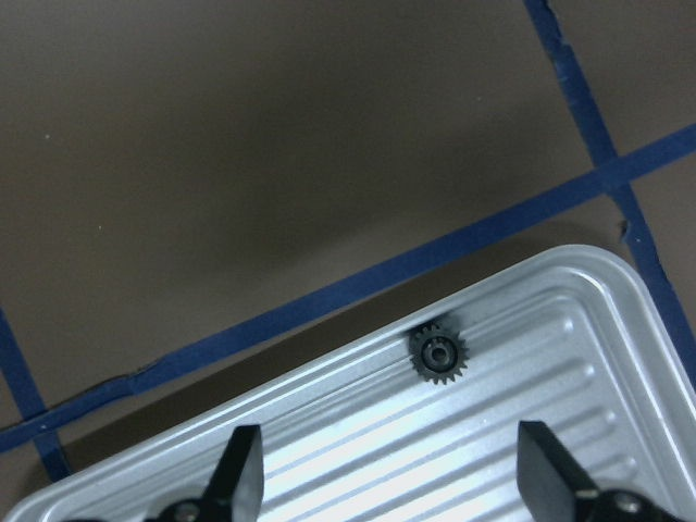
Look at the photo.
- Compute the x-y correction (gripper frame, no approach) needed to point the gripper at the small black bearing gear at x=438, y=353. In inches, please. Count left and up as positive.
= -0.8, 0.8
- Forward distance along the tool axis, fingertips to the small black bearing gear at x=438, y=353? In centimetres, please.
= 2.8
